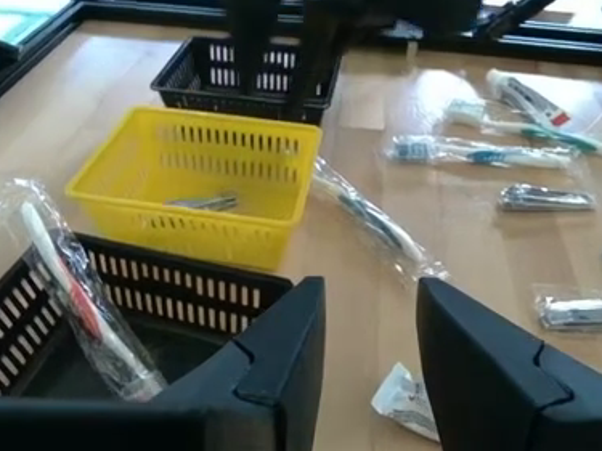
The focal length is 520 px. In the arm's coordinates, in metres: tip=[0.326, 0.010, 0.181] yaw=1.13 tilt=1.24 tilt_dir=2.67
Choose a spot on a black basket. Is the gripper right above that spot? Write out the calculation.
Black basket: pixel (44, 334)
Where the gripper would land: below the image
Error right in the image: about -0.161 m
Error up in the image: about 0.114 m
Image right, in the arm's axes = (cos(yaw), sin(yaw)) = (cos(1.13), sin(1.13)) = (0.427, 0.904)
Image up, in the arm's axes = (-sin(yaw), cos(yaw)) = (-0.904, 0.427)
Move = error right * image right + error up * image up = -0.161 * (0.427, 0.904) + 0.114 * (-0.904, 0.427) = (-0.172, -0.097) m
New position = tip + move = (0.326, 0.010) + (-0.172, -0.097) = (0.154, -0.087) m
Distance to move = sqrt((-0.172)^2 + (-0.097)^2) = 0.197 m
Lined up (within 0.02 m)? 0.197 >= 0.02, so no
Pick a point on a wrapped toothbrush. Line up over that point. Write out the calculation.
Wrapped toothbrush: pixel (77, 292)
Where the gripper would land: below the image
Error right in the image: about -0.132 m
Error up in the image: about 0.114 m
Image right, in the arm's axes = (cos(yaw), sin(yaw)) = (cos(1.13), sin(1.13)) = (0.427, 0.904)
Image up, in the arm's axes = (-sin(yaw), cos(yaw)) = (-0.904, 0.427)
Move = error right * image right + error up * image up = -0.132 * (0.427, 0.904) + 0.114 * (-0.904, 0.427) = (-0.159, -0.071) m
New position = tip + move = (0.326, 0.010) + (-0.159, -0.071) = (0.167, -0.061) m
Distance to move = sqrt((-0.159)^2 + (-0.071)^2) = 0.174 m
Lined up already (within 0.02 m)? 0.174 >= 0.02, so no
